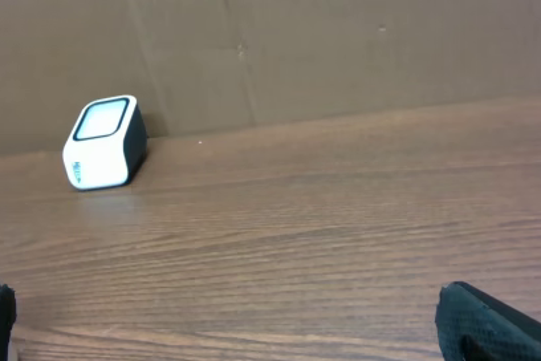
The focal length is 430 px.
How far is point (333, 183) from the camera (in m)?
0.470
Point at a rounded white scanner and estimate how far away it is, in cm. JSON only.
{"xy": [106, 144], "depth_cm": 56.5}
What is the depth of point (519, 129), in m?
0.480
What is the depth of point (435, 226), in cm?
37.3
